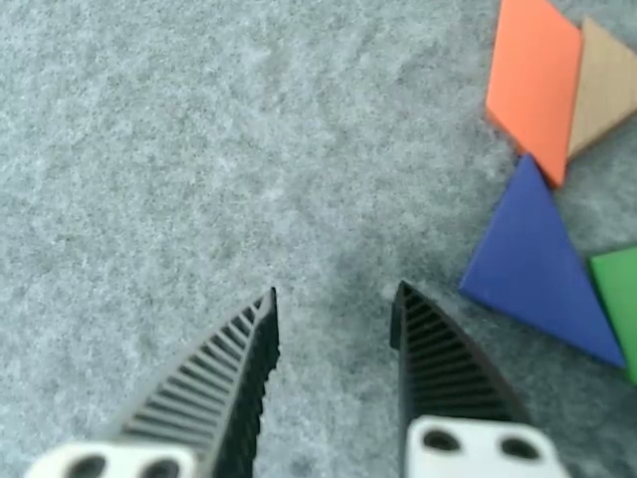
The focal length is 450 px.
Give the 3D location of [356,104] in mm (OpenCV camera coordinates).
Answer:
(17, -46, 160)

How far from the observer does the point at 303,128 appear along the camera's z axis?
16.3 centimetres

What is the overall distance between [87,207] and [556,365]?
0.604ft

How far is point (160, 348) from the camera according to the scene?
17.1 cm

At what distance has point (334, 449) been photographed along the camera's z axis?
0.146 m

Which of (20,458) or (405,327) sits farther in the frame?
(20,458)

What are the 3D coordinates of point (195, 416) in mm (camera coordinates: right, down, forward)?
(-21, 34, 86)

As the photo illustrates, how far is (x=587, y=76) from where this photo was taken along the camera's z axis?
139 millimetres

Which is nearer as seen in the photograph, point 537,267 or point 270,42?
point 537,267

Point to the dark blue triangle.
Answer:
(537,274)

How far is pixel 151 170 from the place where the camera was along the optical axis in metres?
0.182

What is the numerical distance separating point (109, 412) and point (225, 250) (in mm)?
78

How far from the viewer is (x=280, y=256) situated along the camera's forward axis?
159mm

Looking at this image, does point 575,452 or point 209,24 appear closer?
point 575,452

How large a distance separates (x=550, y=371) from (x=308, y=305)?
77 millimetres

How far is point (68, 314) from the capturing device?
0.607ft

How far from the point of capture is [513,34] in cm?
14.8

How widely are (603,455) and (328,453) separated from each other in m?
0.080
